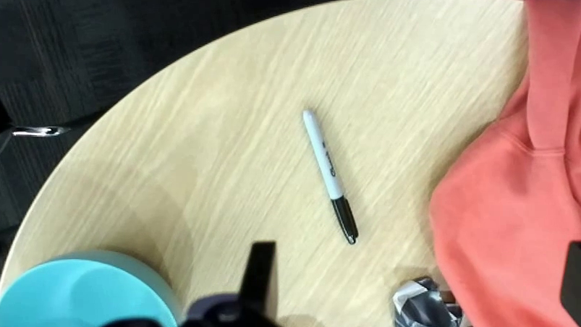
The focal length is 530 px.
Operator: How much farther than the spot at pixel (558, 23) is the spot at pixel (54, 323) from the camera?
Robot: about 9.1 cm
Operator: How far into the scene is the spot at pixel (269, 189), counting from the camera?
Robot: about 49.7 cm
Operator: Which of the spot at pixel (9, 42) and the spot at pixel (202, 299) is the camera farther from?
Robot: the spot at pixel (9, 42)
Operator: Let me check the distance from the spot at pixel (269, 189) to the spot at pixel (104, 48).
Robot: about 84.0 cm
Operator: How far back from the lens is the spot at pixel (104, 48)?
Robot: about 119.5 cm
Operator: What's the range from the camera to the spot at pixel (30, 35)?
Robot: about 119.8 cm
